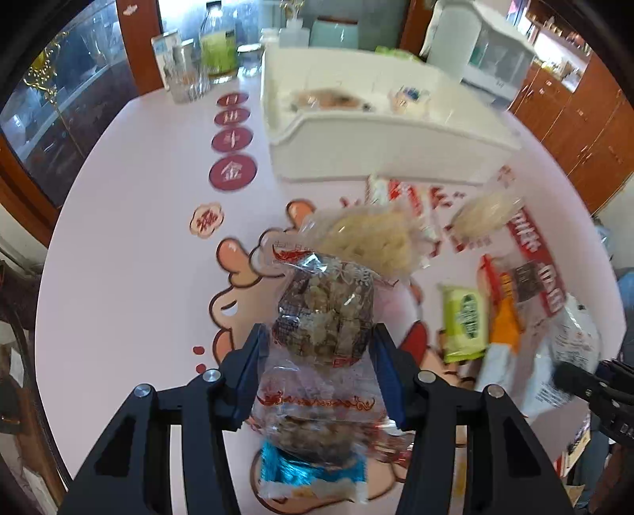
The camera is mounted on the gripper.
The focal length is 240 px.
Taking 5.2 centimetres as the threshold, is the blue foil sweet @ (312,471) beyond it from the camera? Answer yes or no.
Yes
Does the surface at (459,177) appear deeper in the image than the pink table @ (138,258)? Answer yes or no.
Yes
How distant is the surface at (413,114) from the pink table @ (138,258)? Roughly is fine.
It's about 41 centimetres.
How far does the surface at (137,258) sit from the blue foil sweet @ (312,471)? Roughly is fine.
About 24 centimetres.
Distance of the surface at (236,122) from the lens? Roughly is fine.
Somewhere near 29 centimetres.
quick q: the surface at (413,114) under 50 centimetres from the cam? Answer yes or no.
Yes
